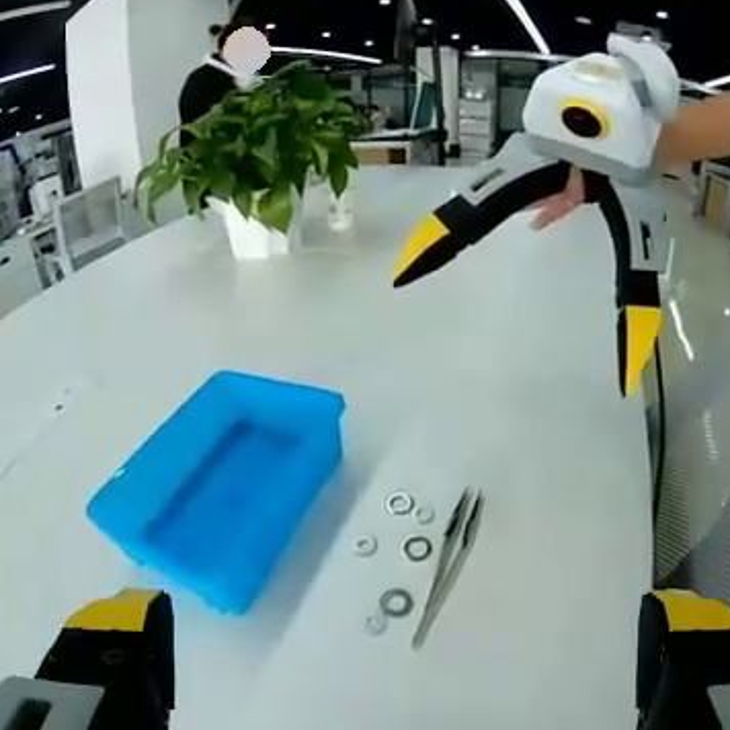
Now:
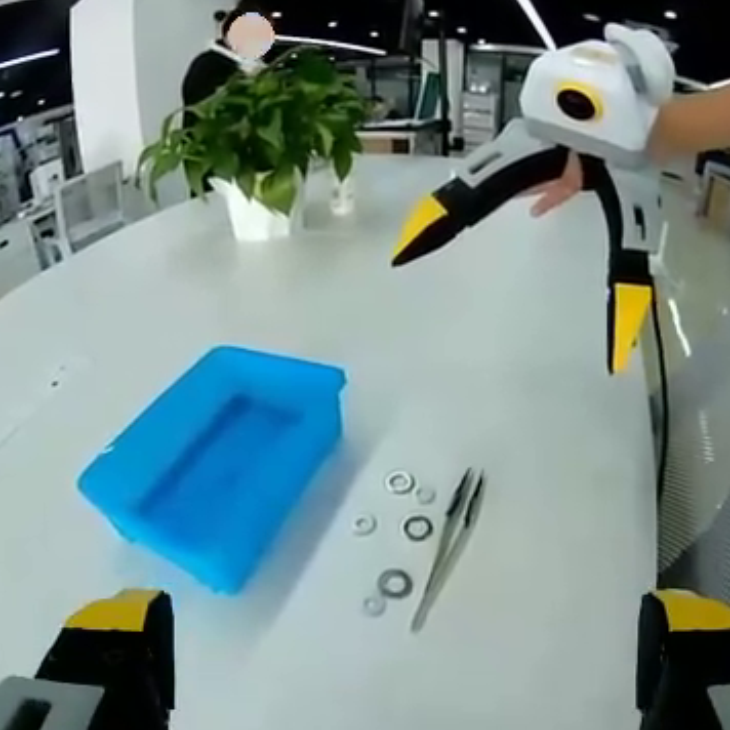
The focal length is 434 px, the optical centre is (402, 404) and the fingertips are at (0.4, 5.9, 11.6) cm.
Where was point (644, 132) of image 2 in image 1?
[650, 148]
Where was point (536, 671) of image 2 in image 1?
[534, 684]
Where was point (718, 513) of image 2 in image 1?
[714, 525]
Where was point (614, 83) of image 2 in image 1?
[619, 99]
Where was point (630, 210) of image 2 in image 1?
[637, 228]
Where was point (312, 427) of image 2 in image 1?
[313, 451]
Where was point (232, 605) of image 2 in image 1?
[239, 625]
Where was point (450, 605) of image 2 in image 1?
[450, 621]
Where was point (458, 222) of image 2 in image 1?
[460, 241]
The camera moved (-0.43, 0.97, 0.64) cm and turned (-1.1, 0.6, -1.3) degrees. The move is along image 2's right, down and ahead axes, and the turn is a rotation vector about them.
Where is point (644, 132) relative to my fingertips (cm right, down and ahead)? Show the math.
Match in image 1: (650, 148)
Lens distortion: too large to triangulate
Depth ≈ 17.2 cm
Right of the camera ≈ 13.1 cm
Down from the camera ≈ -14.7 cm
From the fingertips = (right, down, depth) − fingertips = (13.1, -14.7, 17.2) − (0.4, 5.9, 11.6) = (12.7, -20.6, 5.6) cm
Between the fingers? no
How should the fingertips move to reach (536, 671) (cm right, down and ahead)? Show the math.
Match in image 1: (534, 684)
Lens distortion: too large to triangulate
Depth ≈ 18.4 cm
Right of the camera ≈ 6.9 cm
Down from the camera ≈ 13.7 cm
From the fingertips = (right, down, depth) − fingertips = (6.9, 13.7, 18.4) − (0.4, 5.9, 11.6) = (6.5, 7.8, 6.8) cm
Between the fingers? no
